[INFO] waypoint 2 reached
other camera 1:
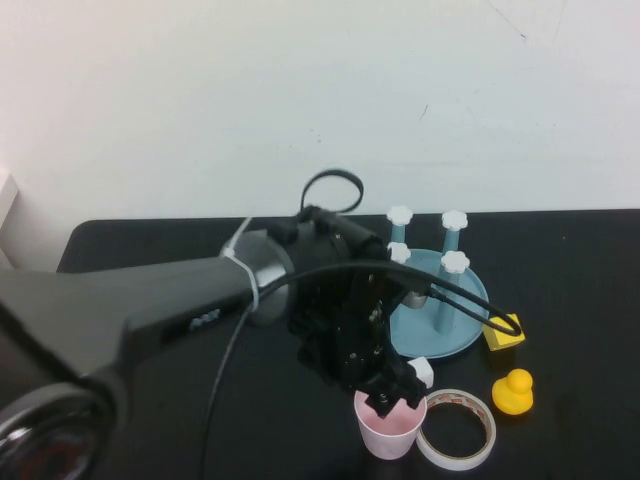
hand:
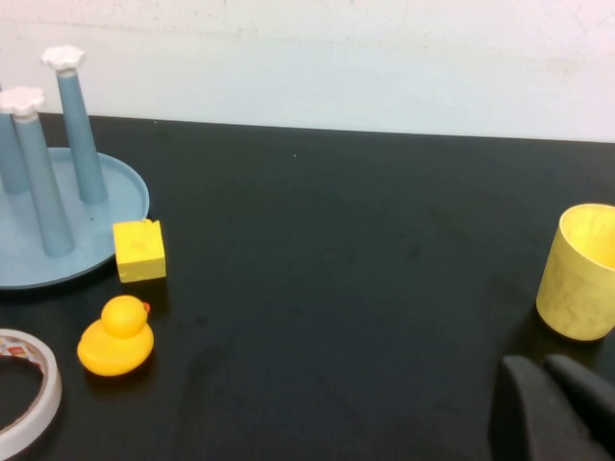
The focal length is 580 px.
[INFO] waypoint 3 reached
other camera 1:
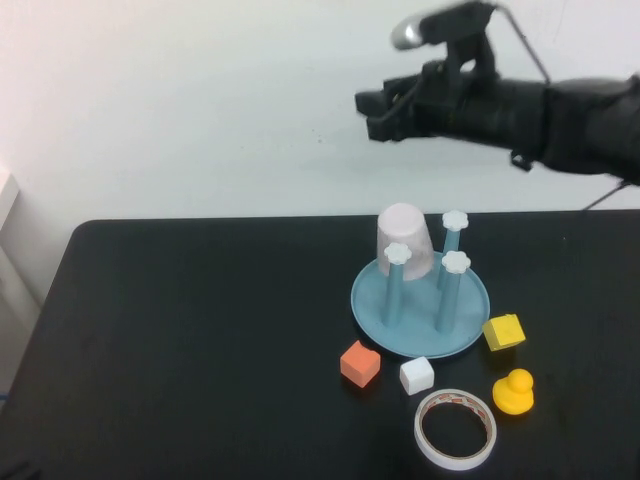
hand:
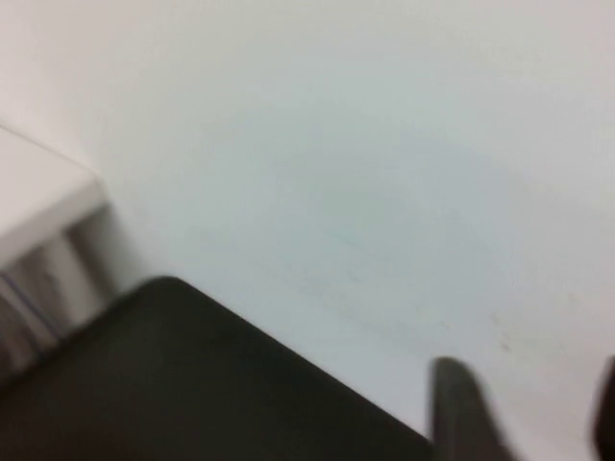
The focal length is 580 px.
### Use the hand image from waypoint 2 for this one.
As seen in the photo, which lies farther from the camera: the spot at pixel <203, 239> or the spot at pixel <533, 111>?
the spot at pixel <533, 111>

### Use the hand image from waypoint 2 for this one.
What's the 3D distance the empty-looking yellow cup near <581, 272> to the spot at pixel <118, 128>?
approximately 37.2 cm

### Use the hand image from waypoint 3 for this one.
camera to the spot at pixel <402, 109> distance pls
approximately 24.4 cm

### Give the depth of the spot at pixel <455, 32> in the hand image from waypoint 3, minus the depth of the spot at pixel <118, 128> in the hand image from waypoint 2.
-29.0 cm

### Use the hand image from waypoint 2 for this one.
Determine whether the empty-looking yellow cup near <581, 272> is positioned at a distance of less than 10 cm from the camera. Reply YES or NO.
NO

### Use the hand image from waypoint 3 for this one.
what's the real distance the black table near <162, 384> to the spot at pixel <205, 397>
approximately 4.2 cm

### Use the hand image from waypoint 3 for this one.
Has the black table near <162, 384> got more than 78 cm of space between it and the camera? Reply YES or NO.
NO

